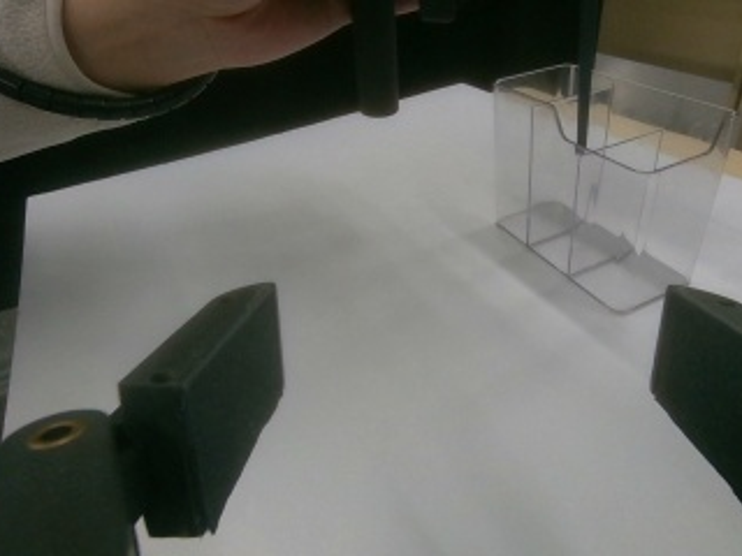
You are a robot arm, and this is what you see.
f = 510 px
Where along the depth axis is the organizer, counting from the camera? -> 0.254 m
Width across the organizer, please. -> 0.130 m
